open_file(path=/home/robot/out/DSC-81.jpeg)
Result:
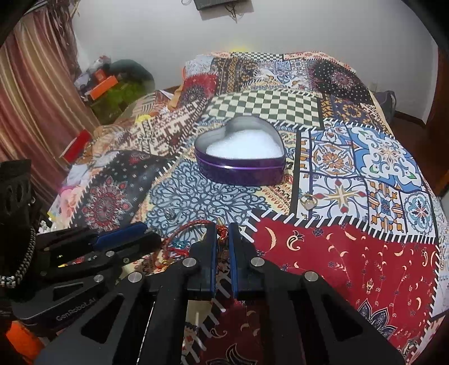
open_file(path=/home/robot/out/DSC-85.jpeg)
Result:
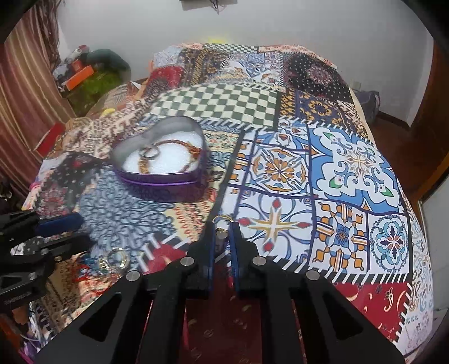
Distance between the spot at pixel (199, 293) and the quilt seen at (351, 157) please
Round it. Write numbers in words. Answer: Twenty-one centimetres.
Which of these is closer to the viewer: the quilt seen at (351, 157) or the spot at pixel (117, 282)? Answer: The spot at pixel (117, 282).
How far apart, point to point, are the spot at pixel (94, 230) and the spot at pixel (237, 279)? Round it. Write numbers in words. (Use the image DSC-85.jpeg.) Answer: Fourteen centimetres.
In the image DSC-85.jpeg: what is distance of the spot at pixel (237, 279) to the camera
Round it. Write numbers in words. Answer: Seven centimetres.
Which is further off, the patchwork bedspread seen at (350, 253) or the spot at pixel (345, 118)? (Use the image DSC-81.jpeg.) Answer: The spot at pixel (345, 118).
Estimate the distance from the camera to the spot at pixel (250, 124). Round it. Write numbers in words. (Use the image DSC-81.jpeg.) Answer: Twenty-two centimetres.
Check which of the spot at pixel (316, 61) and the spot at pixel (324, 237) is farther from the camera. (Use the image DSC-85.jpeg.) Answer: The spot at pixel (316, 61).
